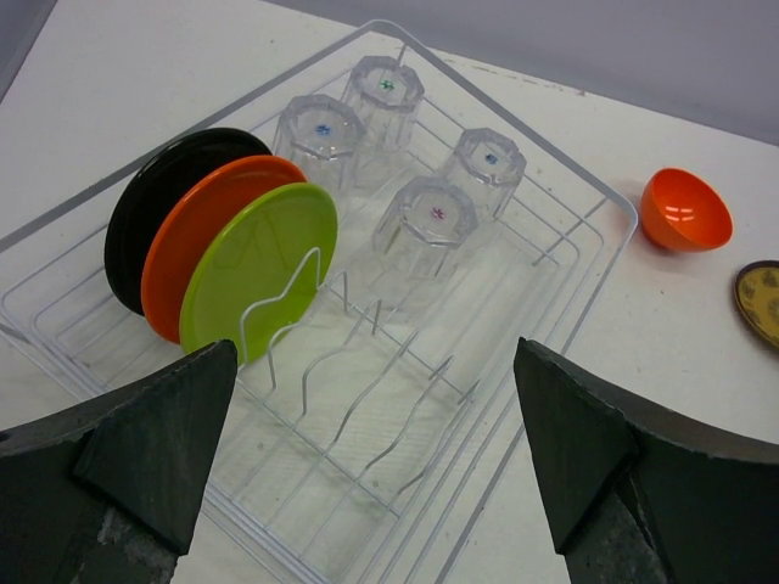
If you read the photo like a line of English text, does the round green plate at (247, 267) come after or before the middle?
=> before
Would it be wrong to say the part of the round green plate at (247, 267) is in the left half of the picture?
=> no
